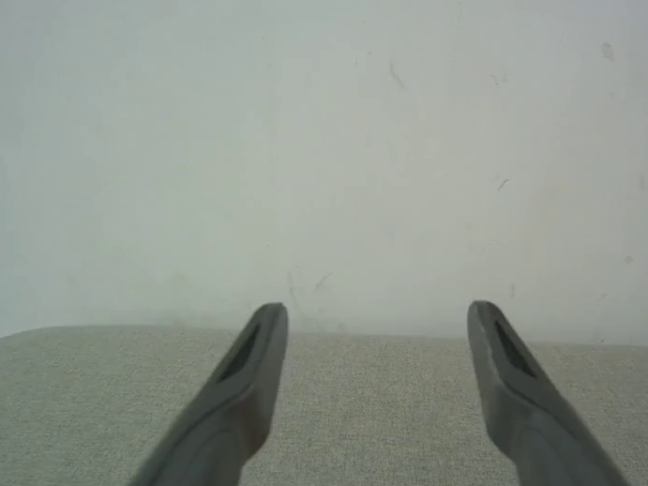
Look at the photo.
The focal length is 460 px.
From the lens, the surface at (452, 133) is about 46.4 cm away.
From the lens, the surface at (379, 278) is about 54.9 cm away.
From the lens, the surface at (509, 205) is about 48.3 cm away.
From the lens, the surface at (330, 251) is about 54.7 cm away.
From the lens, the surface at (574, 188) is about 46.1 cm away.
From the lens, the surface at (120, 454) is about 30.4 cm away.
